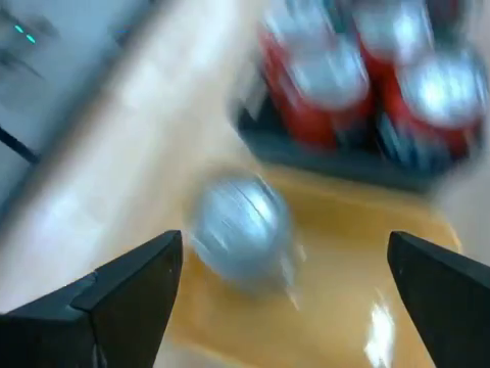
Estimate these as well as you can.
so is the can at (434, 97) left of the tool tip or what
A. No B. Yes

A

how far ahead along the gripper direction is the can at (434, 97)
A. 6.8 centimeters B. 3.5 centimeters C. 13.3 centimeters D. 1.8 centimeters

C

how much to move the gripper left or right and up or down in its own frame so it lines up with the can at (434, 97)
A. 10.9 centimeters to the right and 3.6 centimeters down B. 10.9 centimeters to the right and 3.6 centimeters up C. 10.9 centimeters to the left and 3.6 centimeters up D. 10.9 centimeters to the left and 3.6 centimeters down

B

